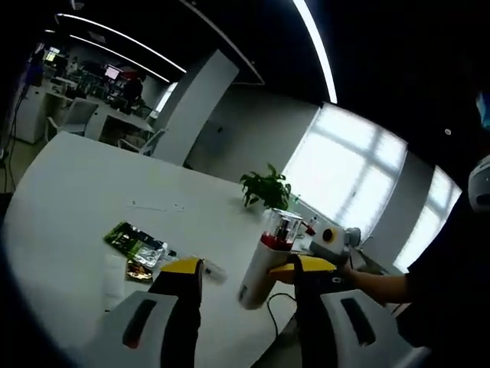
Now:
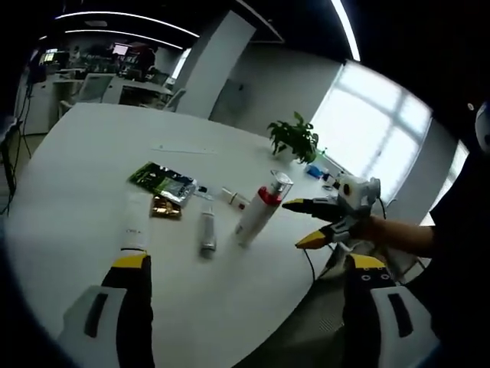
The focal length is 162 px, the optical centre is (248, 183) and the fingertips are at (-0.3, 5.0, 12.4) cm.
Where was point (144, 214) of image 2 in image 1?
[120, 278]
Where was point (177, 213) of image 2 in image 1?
[149, 278]
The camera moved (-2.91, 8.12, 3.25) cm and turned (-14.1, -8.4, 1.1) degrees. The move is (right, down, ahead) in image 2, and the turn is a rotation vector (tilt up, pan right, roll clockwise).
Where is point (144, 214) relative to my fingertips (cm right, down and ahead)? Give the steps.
Same point in image 1: (120, 278)
Lens distortion: too large to triangulate
Depth by eye ≈ 25.5 cm
Right of the camera ≈ -19.5 cm
Down from the camera ≈ 5.8 cm
Offset = (right, down, depth) - fingertips = (-19.5, 5.8, 25.5) - (-0.3, 5.0, 12.4) = (-19.2, 0.8, 13.1) cm
Between the fingers? no
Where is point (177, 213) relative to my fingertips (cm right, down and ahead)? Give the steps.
Same point in image 1: (149, 278)
Lens distortion: too large to triangulate
Depth by eye ≈ 30.5 cm
Right of the camera ≈ -14.5 cm
Down from the camera ≈ 6.1 cm
Offset = (right, down, depth) - fingertips = (-14.5, 6.1, 30.5) - (-0.3, 5.0, 12.4) = (-14.2, 1.1, 18.1) cm
Between the fingers? no
